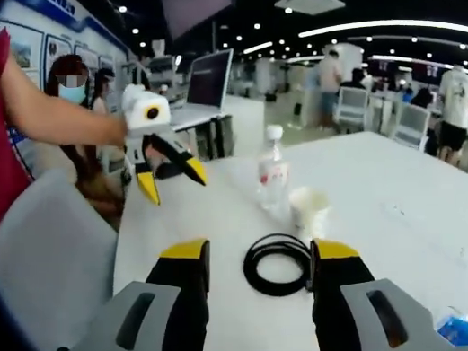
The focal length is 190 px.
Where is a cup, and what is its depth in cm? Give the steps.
Pixel: (309, 203)
Edges: (292, 217), (329, 211)
Apparent size = √((329 − 292)² + (217 − 211)²) = 37 px
True size ≈ 6.0 cm
Depth = focal length × true size ÷ apparent size = 190 × 6.0 ÷ 37 = 30.8 cm
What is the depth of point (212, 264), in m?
0.266
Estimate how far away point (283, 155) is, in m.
0.670
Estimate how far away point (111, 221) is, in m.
0.590
